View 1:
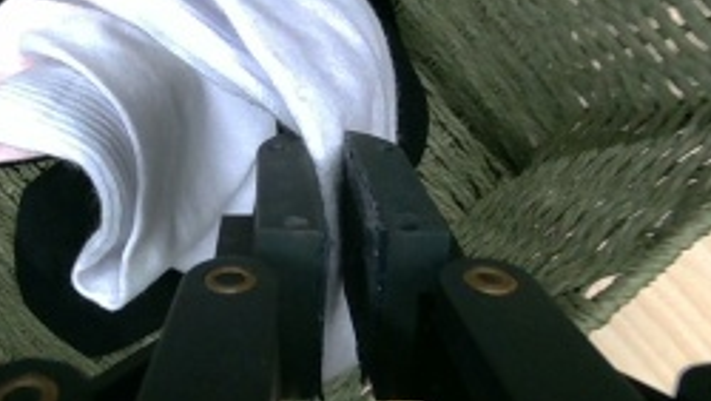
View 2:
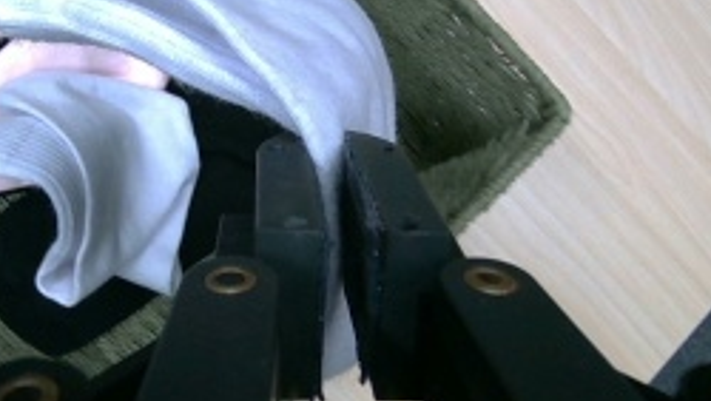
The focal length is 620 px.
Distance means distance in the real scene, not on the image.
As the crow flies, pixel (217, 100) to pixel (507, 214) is 17.5 cm.
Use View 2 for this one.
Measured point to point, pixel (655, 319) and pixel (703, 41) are 16.9 cm apart.
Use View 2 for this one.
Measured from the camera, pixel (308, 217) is 8.3 cm away.
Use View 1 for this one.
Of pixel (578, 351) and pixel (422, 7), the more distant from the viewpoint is pixel (422, 7).
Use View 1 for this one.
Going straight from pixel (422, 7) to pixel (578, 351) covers 22.1 cm.
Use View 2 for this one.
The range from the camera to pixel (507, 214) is 36.5 cm.
